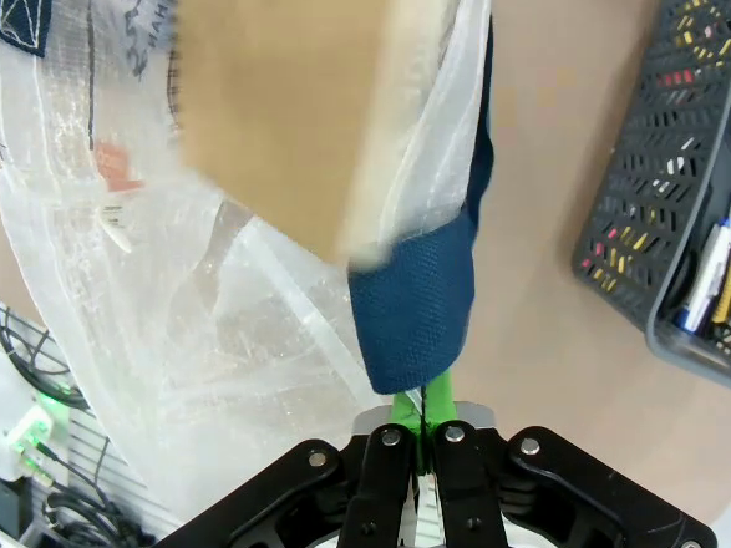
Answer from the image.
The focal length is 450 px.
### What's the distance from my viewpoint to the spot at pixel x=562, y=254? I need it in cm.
approx. 32.3 cm

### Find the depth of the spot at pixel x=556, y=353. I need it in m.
approx. 0.337 m

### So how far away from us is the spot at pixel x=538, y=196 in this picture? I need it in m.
approx. 0.318 m

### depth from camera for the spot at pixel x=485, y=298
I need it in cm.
approx. 32.8 cm

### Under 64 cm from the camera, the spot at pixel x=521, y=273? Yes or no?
yes

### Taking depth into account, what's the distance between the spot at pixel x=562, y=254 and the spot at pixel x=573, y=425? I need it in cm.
approx. 15.1 cm

